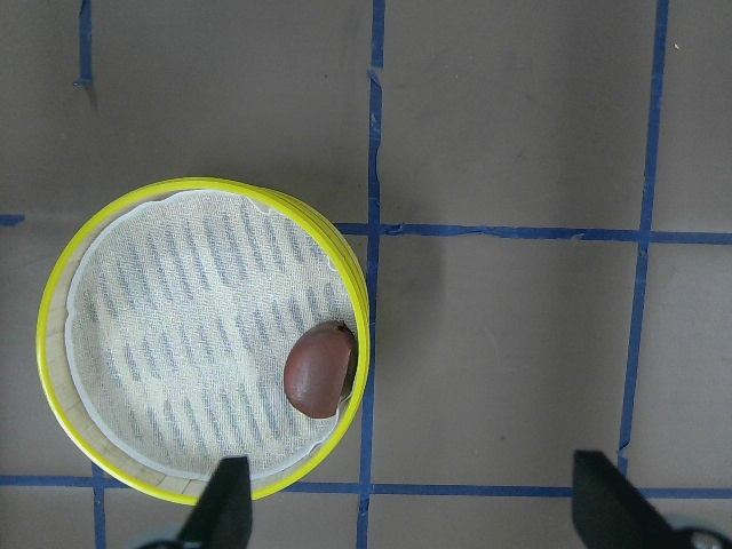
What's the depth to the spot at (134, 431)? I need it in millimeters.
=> The distance from the camera to the spot at (134, 431) comes out to 394 mm.
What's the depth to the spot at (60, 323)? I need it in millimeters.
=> The distance from the camera to the spot at (60, 323) comes out to 377 mm.
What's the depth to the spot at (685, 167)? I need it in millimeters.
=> The distance from the camera to the spot at (685, 167) comes out to 457 mm.
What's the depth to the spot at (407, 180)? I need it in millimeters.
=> The distance from the camera to the spot at (407, 180) comes out to 456 mm.
